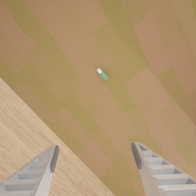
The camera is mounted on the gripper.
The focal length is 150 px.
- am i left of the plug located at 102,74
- yes
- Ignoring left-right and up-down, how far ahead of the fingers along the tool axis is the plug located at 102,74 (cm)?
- In the gripper's forward direction, the gap from the tips to the plug located at 102,74 measures 24.4 centimetres.
